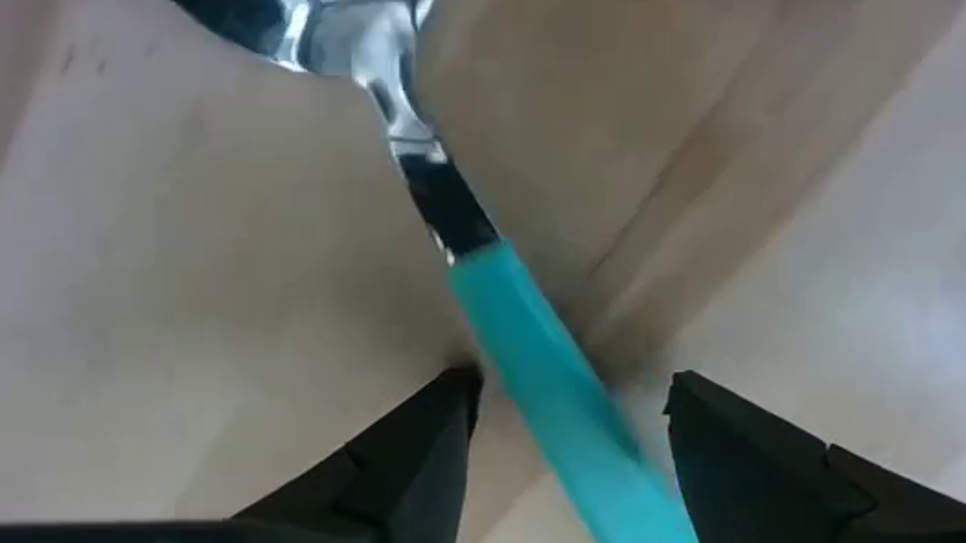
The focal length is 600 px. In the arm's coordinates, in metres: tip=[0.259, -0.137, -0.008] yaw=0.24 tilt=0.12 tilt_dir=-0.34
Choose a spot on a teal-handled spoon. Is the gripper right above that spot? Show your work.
Teal-handled spoon: at (490, 323)
Going straight down, the gripper lands at: (583, 407)
Offset right in the picture ~ -0.017 m
Offset up in the picture ~ 0.016 m
Picture right, in the arm's axes = (cos(yaw), sin(yaw)) = (cos(0.24), sin(0.24)) = (0.971, 0.238)
Picture up, in the arm's axes = (-sin(yaw), cos(yaw)) = (-0.238, 0.971)
Move = offset right * picture right + offset up * picture up = -0.017 * (0.971, 0.238) + 0.016 * (-0.238, 0.971) = (-0.020, 0.011) m
Goal = tip + move = (0.259, -0.137) + (-0.020, 0.011) = (0.239, -0.126) m
Distance to move = sqrt((-0.020)**2 + 0.011**2) = 0.023 m
Lined up (within 0.02 m)? 0.023 >= 0.02, so no
